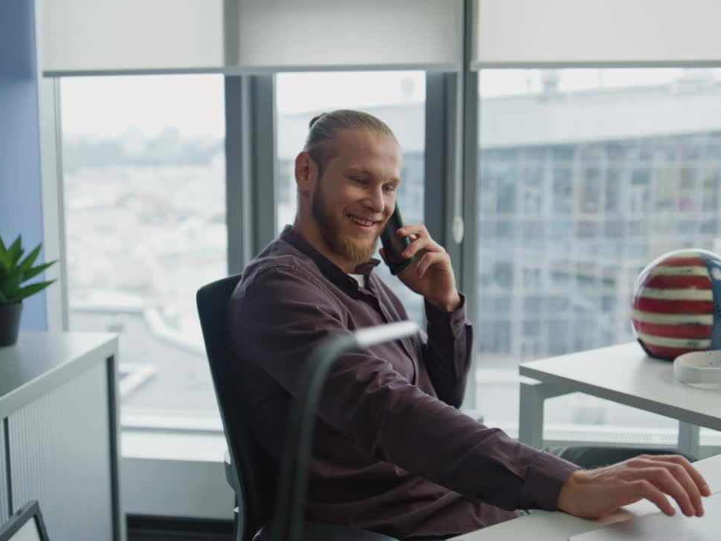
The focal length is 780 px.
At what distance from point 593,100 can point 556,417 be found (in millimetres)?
1230

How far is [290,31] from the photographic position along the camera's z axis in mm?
2696

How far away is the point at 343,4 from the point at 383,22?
15 centimetres

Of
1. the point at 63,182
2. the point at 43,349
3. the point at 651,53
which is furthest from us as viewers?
the point at 63,182

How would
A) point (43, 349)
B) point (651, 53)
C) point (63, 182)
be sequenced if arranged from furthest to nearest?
point (63, 182)
point (651, 53)
point (43, 349)

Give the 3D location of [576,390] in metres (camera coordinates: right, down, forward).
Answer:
(0.53, 0.29, 1.93)

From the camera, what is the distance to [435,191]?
287cm

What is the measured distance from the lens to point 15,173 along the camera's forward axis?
2640 mm

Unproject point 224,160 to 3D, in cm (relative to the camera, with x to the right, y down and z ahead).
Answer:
(-51, -41, 294)

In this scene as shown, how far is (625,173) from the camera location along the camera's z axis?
287cm

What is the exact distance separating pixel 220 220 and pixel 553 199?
4.13ft

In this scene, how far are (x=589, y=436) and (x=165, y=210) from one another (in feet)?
6.11

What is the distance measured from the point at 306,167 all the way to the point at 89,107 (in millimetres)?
1723

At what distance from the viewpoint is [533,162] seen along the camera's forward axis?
2.90m

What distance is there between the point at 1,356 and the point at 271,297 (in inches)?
38.1

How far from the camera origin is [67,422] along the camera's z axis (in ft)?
6.58

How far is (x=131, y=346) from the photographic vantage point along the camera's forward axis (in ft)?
10.6

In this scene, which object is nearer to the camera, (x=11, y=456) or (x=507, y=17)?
(x=11, y=456)

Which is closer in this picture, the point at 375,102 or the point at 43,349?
the point at 43,349

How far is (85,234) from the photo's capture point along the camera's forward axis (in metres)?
3.10

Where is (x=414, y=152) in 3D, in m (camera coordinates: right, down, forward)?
(0.20, -0.44, 2.90)

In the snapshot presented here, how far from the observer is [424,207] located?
2886mm

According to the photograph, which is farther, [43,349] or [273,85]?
[273,85]
